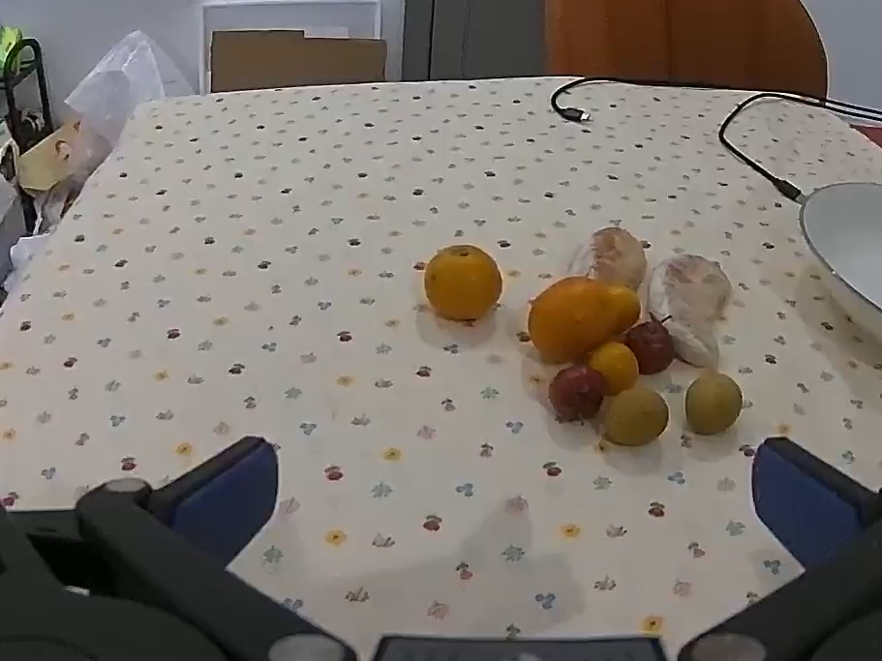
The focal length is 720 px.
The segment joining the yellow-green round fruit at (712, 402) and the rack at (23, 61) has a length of 188.8 cm.
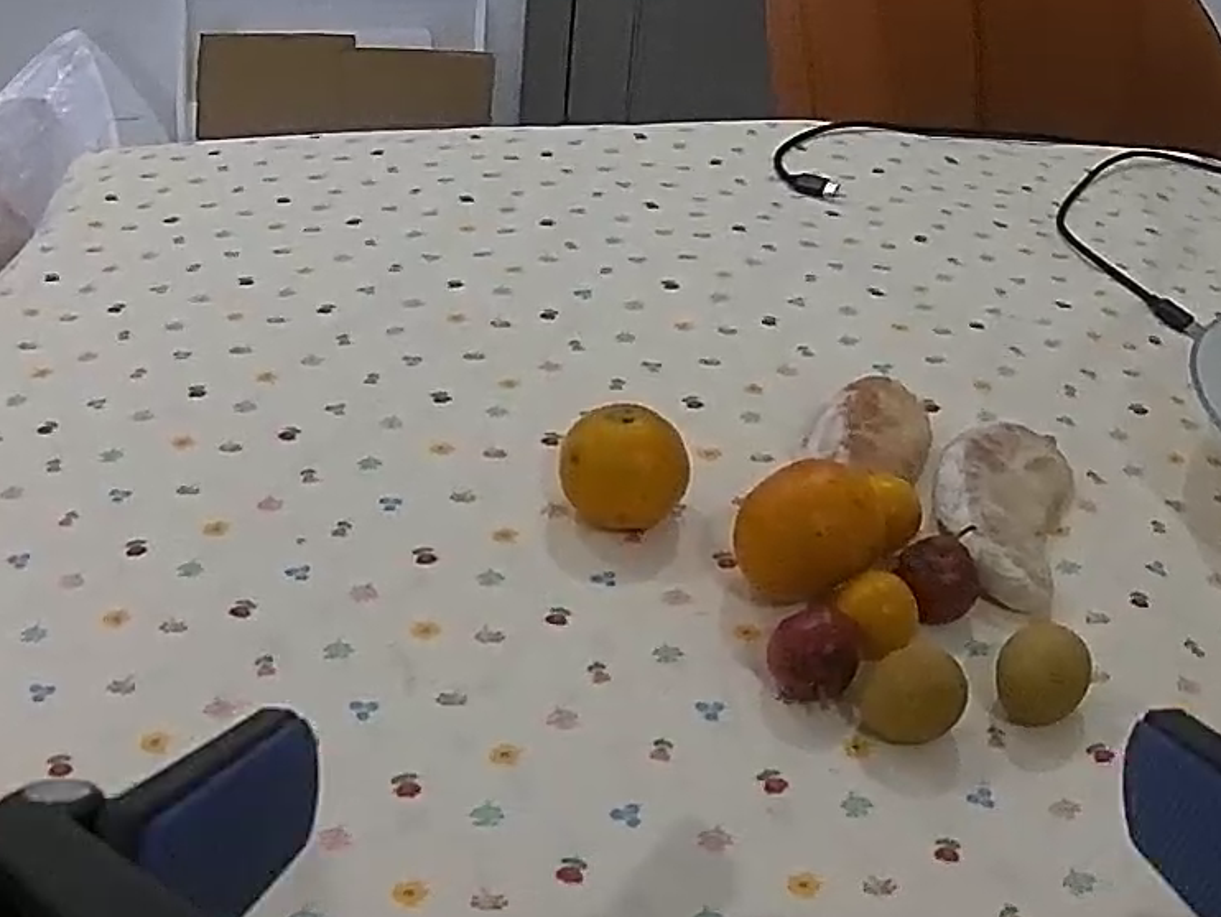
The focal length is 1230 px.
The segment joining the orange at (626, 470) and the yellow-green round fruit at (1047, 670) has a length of 13.4 cm.
